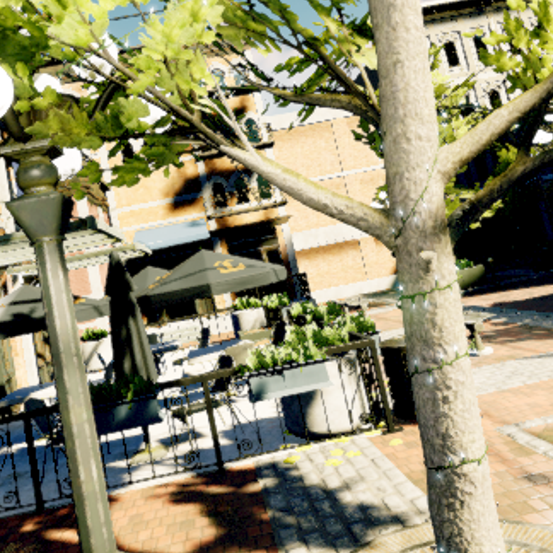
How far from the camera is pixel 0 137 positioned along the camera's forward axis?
43.4 ft

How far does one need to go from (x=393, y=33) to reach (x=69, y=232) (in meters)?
5.60

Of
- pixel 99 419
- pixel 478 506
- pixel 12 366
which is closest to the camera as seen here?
pixel 478 506

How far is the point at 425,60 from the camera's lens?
2863 millimetres

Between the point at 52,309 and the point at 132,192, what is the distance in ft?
68.6

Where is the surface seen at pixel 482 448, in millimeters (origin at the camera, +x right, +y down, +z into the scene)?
(1061, 876, 3157)

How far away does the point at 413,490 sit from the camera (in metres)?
4.98

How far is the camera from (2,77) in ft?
6.27

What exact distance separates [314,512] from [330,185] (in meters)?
22.3

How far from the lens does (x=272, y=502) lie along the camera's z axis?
5209 mm

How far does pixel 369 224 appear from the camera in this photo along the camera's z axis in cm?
298

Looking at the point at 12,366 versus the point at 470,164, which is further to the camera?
the point at 470,164

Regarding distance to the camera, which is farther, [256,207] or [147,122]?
[256,207]

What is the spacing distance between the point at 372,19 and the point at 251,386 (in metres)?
4.11

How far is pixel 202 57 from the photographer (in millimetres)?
2330

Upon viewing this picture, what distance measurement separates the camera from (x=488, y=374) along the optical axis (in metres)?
8.17

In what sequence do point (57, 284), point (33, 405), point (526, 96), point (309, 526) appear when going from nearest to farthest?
point (57, 284), point (526, 96), point (309, 526), point (33, 405)

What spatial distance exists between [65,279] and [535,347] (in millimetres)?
8565

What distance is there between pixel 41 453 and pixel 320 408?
4560 mm

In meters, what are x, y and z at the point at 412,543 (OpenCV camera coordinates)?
(0.90, 1.80, 4.15)

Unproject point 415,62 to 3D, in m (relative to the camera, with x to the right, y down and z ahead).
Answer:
(0.72, -1.13, 2.83)

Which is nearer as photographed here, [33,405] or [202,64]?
[202,64]

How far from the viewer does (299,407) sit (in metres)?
6.56
